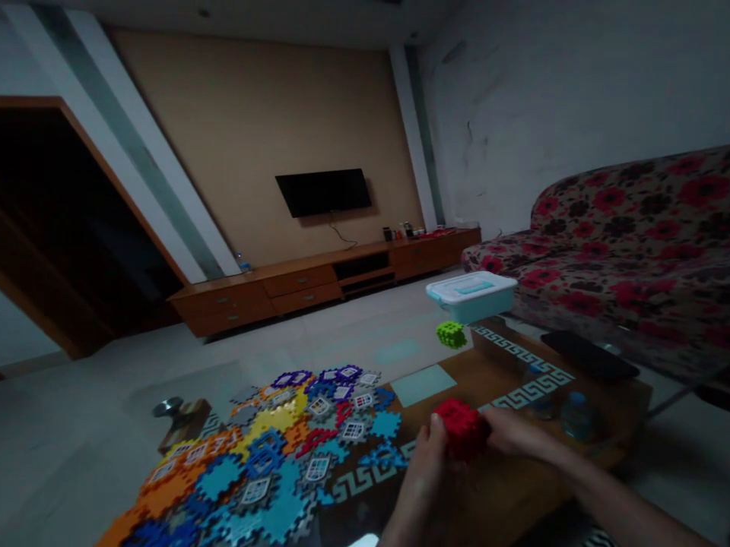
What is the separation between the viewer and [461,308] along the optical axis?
666 millimetres

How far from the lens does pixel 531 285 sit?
39.18 inches

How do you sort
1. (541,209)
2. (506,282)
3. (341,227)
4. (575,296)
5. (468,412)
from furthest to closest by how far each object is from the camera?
(341,227), (541,209), (575,296), (506,282), (468,412)

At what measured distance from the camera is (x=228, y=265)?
7.223 feet

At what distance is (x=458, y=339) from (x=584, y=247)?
125.7 cm

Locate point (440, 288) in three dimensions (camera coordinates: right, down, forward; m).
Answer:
(0.240, 0.063, 0.740)

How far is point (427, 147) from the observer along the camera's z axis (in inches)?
87.14

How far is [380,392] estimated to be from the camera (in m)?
0.51

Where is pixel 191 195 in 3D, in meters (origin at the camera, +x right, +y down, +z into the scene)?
(-1.197, -0.728, 1.842)

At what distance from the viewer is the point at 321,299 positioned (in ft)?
6.85

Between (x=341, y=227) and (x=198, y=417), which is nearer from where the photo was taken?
(x=198, y=417)

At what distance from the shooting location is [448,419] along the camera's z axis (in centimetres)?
33.5

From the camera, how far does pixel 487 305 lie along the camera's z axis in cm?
68.2

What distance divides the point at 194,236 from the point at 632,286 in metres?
2.58

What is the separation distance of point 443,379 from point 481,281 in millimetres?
407

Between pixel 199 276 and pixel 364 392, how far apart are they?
2.17 metres

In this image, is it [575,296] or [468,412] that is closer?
[468,412]

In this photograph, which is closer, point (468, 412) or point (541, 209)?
point (468, 412)

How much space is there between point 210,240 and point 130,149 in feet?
2.58

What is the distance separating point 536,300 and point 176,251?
2.47m

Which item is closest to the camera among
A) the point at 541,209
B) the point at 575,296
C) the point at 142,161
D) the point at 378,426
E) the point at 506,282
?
the point at 378,426

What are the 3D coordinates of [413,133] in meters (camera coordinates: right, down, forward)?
(0.454, -1.729, 2.149)

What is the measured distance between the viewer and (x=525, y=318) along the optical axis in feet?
3.83
